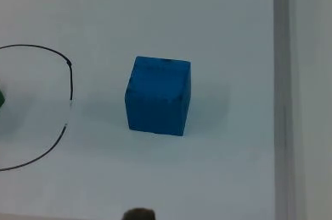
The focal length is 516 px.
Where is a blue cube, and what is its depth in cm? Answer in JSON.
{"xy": [159, 96], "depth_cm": 42.7}
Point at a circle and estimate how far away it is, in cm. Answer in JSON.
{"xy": [69, 79], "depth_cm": 51.7}
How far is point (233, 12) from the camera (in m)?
0.570
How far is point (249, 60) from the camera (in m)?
0.521
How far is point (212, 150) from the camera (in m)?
0.452
